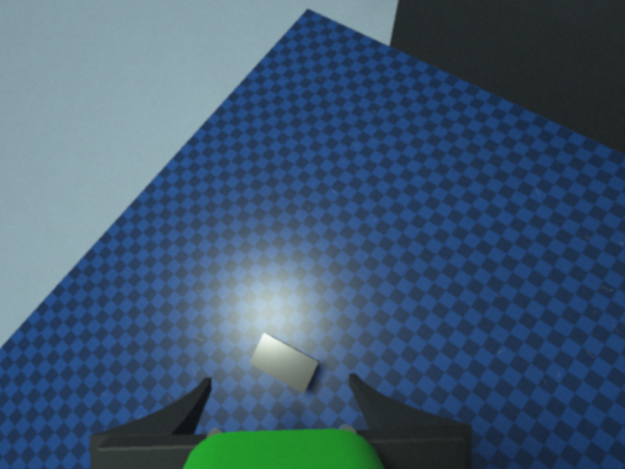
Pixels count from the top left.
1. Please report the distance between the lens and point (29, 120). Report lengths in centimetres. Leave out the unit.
155
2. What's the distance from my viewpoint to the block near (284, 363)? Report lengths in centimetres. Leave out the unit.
22
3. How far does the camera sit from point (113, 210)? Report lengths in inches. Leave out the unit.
54
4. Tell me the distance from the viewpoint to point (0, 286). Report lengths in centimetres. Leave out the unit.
127
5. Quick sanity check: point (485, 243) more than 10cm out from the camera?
yes
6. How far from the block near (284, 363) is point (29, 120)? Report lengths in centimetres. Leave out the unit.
201
